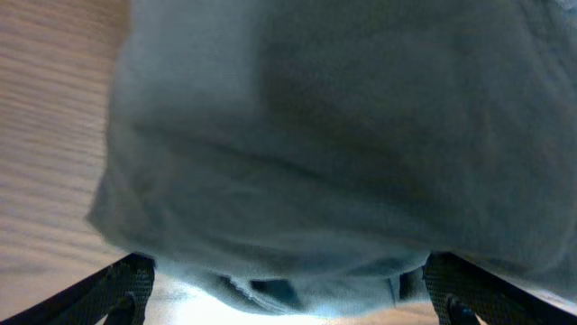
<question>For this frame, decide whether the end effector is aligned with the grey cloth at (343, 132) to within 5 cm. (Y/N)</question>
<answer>Y</answer>
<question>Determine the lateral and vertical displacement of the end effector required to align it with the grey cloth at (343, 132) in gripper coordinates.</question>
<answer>right by 2.2 cm, up by 3.1 cm</answer>
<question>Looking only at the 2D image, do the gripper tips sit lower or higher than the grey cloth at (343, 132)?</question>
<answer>lower</answer>
